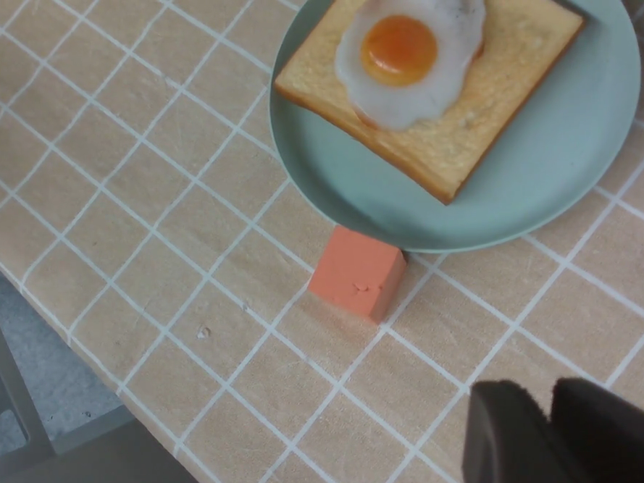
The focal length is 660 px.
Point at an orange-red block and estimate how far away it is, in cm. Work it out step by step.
Position in the image: (363, 265)
Edges: (343, 307), (373, 239)
Apparent size = √((373 - 343)² + (307 - 239)²) = 74 px
Physical size ≈ 3.7 cm
Distance = focal length · physical size / apparent size = 660 · 3.7 / 74 = 33.0 cm
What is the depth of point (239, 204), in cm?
38.1
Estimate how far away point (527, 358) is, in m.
0.320
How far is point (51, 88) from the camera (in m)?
0.438
